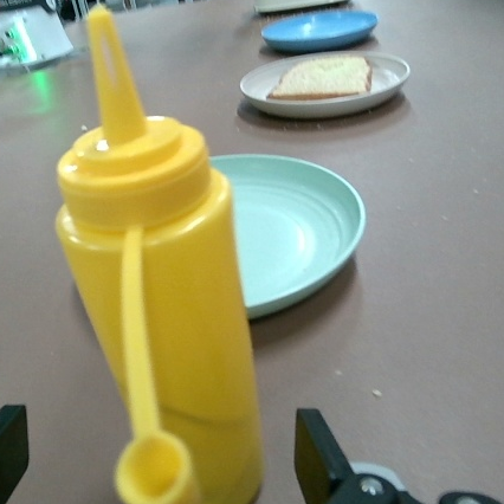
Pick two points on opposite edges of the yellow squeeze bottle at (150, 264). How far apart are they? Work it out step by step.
Physical span ≈ 4.3 cm
Edges: (72, 275), (235, 254)
Span in pixels = √((235 - 72)² + (275 - 254)²) = 164 px
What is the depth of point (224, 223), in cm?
11.4
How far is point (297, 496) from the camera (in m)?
0.184
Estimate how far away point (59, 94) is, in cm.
78.1
